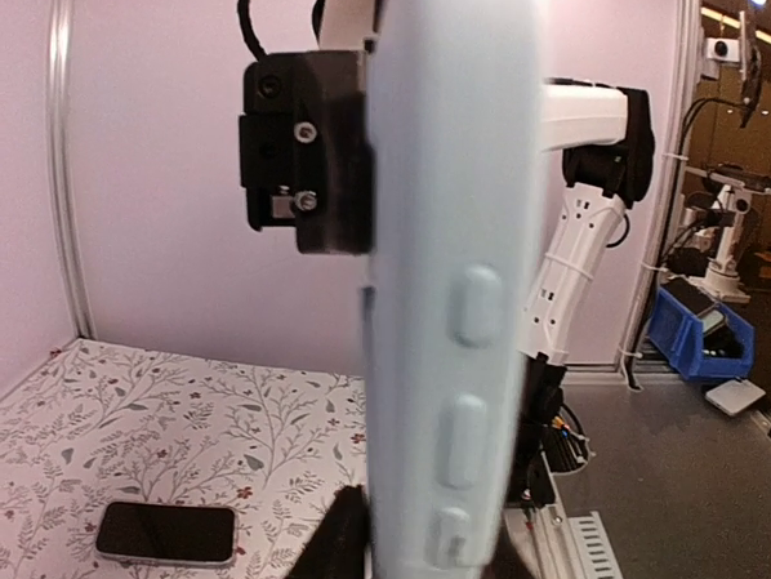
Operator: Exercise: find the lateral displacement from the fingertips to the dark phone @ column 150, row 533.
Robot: Left 255 mm
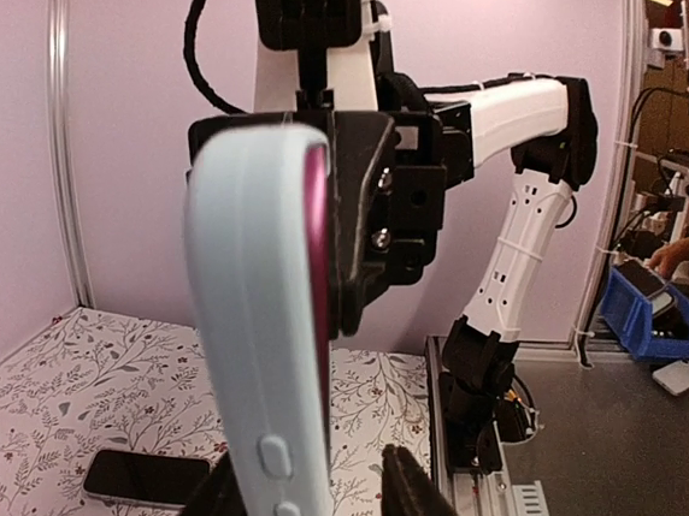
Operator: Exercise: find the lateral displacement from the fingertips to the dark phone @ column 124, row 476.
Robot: Left 220 mm
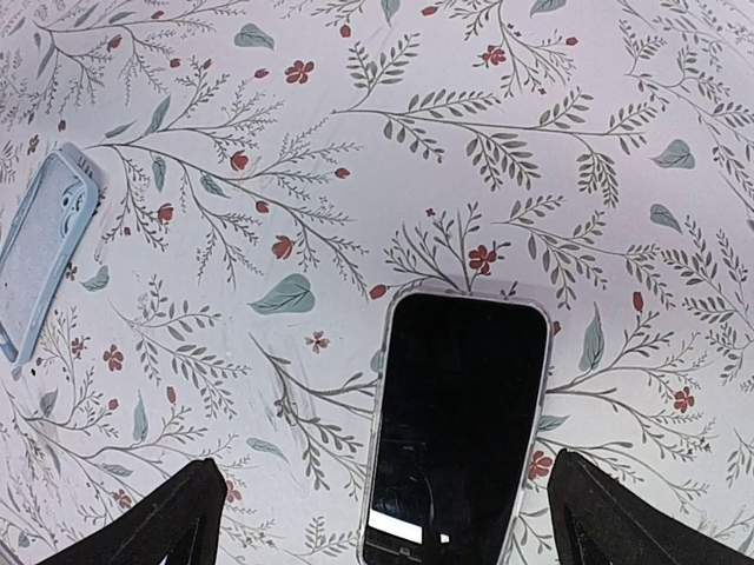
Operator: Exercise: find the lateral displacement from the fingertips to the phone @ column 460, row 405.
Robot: Right 35 mm
